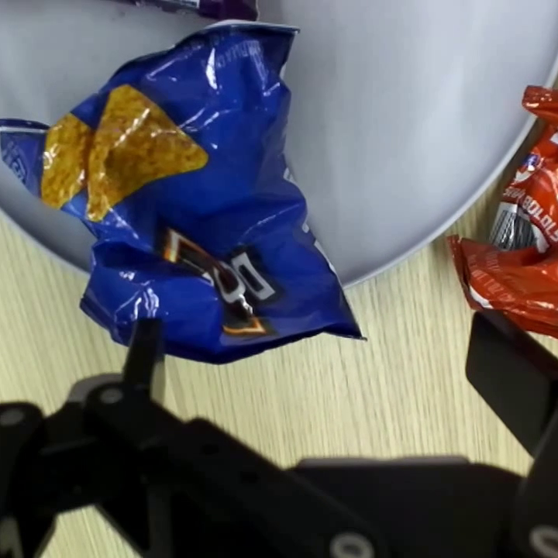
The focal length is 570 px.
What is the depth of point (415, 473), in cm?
9.1
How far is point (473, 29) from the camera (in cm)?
22.9
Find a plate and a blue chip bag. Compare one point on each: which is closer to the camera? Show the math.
Plate: at (410, 72), depth ≈ 23.6 cm
Blue chip bag: at (159, 163), depth ≈ 19.3 cm
Compare the depths: 19.3 < 23.6
Answer: blue chip bag
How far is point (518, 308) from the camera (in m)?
0.225
